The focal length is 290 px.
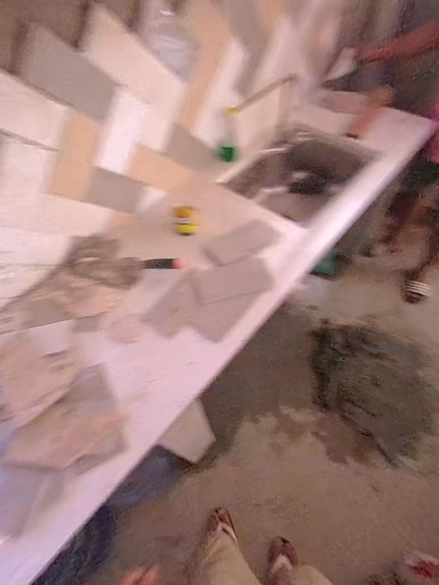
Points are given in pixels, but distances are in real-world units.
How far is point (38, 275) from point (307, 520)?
142.7 centimetres

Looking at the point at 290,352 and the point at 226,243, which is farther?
the point at 290,352

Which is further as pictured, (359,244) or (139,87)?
(359,244)

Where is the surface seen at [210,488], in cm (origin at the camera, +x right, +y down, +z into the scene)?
(-4.0, 83.6, 122.9)

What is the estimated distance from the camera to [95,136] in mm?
711

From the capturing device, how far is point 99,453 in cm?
57.1

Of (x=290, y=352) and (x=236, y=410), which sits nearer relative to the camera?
(x=236, y=410)

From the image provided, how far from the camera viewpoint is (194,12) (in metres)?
0.76

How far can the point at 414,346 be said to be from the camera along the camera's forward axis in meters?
1.58

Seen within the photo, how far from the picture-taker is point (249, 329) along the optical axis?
28.90 inches

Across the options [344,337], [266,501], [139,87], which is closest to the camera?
[139,87]

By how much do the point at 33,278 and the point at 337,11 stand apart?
1472mm

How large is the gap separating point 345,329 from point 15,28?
65.61 inches

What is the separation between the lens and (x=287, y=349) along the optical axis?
154.7cm

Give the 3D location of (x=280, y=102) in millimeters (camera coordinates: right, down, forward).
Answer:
(231, -716, 1088)

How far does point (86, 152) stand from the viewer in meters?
0.71

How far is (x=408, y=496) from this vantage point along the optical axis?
117.9 centimetres

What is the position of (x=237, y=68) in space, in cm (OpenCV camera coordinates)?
(5.8, -73.2, 94.3)

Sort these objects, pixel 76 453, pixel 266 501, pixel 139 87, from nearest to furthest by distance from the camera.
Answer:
pixel 76 453 < pixel 139 87 < pixel 266 501

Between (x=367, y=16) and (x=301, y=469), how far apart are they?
94.34 inches

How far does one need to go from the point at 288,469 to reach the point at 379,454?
39.3cm

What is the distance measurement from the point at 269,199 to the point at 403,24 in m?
1.13

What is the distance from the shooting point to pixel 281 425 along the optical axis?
1.38 m
